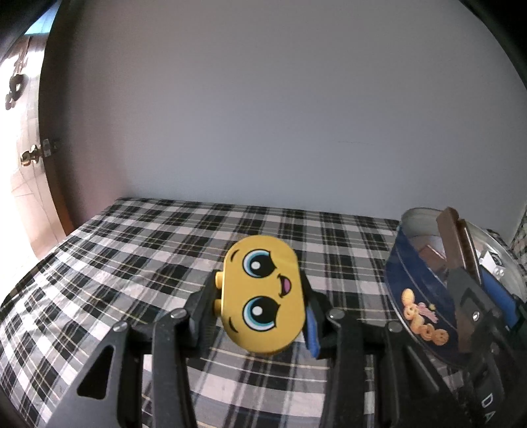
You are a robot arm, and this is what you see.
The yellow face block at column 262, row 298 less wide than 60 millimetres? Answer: Yep
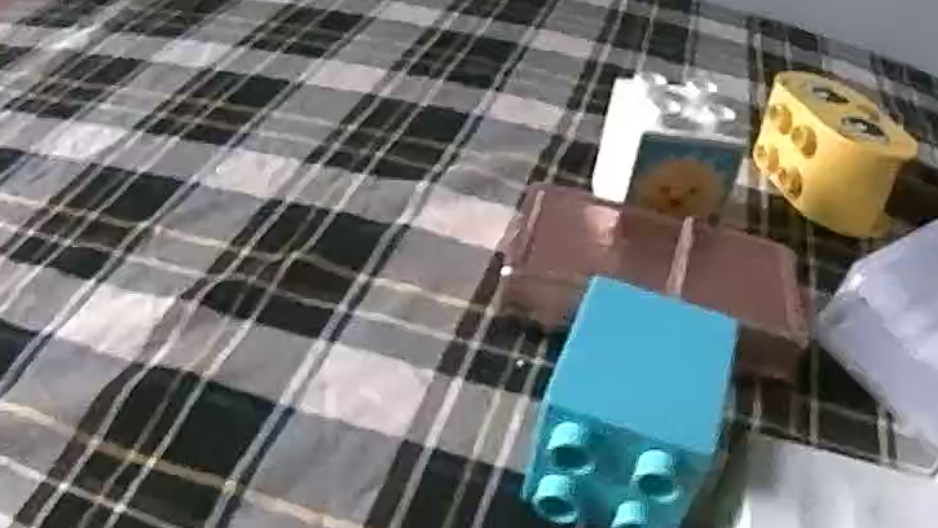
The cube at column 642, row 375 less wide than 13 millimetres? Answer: Nope
